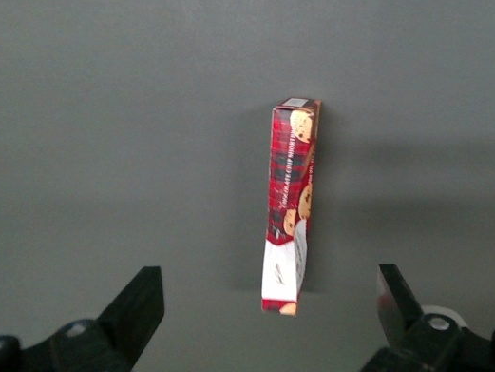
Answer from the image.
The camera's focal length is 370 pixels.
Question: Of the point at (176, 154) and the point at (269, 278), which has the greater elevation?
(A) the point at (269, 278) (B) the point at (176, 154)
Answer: (A)

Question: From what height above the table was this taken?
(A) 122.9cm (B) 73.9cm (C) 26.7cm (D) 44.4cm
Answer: (D)

